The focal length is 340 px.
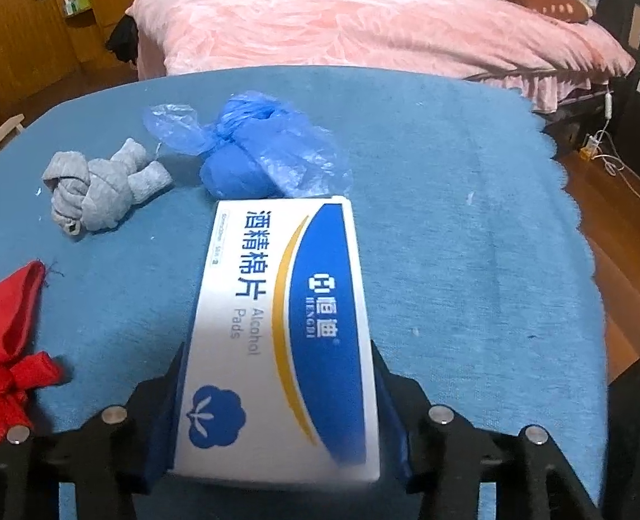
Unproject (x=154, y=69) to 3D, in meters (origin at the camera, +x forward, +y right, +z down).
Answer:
(0.888, -0.513, -0.624)

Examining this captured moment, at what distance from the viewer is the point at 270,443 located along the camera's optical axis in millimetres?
77

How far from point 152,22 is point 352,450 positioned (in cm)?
78.9

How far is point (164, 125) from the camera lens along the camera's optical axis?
0.160 m

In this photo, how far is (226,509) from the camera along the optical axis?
8.9cm

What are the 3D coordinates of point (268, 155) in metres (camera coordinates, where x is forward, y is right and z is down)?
(0.147, -0.022, -0.046)

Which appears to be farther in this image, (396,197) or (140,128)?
(140,128)

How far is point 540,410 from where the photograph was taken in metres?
0.106

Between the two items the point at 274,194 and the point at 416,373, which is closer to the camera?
the point at 416,373

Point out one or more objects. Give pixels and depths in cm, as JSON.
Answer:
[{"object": "blue table", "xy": [473, 212], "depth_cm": 17.2}]

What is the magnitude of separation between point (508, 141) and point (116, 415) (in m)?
0.279

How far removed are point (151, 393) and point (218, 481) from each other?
0.098ft

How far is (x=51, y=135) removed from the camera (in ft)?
0.904

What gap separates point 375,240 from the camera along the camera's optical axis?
0.528 feet

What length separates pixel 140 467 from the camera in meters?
0.057

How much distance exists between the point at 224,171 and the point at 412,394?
0.415 feet

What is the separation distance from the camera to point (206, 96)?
277 mm

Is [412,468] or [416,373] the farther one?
[416,373]
